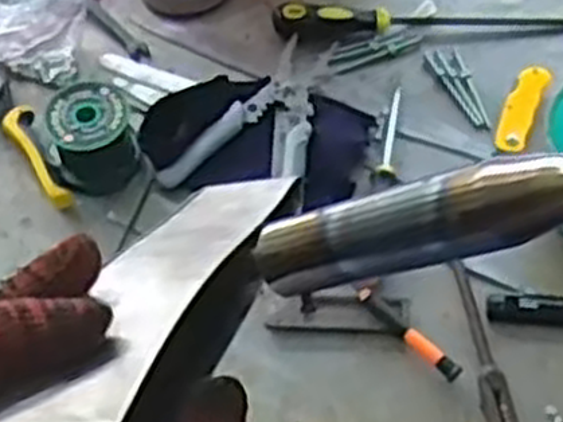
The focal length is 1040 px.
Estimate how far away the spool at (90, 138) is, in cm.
88.2
